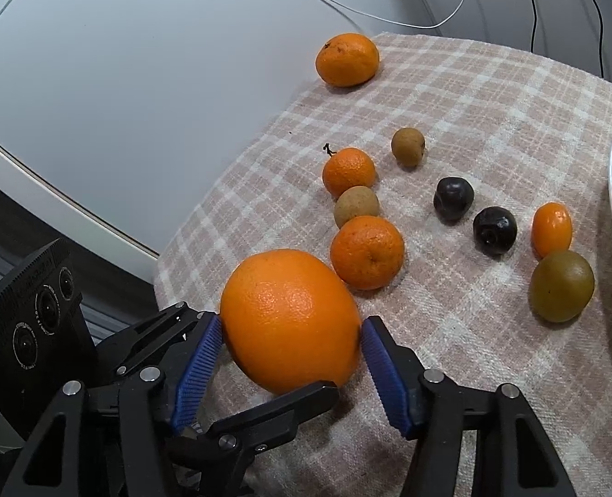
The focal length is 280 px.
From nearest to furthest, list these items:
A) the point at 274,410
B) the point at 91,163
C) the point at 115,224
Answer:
the point at 274,410
the point at 91,163
the point at 115,224

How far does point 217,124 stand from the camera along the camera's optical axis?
29.7cm

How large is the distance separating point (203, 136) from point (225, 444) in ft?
1.017

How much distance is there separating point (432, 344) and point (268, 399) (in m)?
0.098

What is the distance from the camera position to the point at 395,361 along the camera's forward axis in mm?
84

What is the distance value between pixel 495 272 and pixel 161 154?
330mm

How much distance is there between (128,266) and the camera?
0.321 metres

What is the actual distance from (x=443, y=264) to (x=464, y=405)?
3.45 inches

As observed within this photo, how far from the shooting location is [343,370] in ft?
0.363

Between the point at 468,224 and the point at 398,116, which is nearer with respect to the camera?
the point at 468,224

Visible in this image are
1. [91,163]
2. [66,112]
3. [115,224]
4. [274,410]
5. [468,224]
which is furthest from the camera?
[115,224]

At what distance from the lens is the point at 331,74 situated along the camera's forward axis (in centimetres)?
25.7

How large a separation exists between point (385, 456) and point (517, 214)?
14.2cm

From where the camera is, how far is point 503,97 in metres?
0.156

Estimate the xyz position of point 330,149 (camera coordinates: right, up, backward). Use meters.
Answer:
(0.022, 0.086, -0.233)

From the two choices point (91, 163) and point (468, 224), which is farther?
point (91, 163)

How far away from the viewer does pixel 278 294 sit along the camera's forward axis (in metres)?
0.106

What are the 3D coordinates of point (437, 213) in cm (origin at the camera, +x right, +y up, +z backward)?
(7.8, 2.1, -15.4)

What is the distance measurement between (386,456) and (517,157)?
0.608 feet

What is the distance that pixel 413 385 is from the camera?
0.072m

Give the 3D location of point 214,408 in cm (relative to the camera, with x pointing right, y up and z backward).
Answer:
(-6.2, -11.1, -16.5)

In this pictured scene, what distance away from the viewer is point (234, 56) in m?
0.262
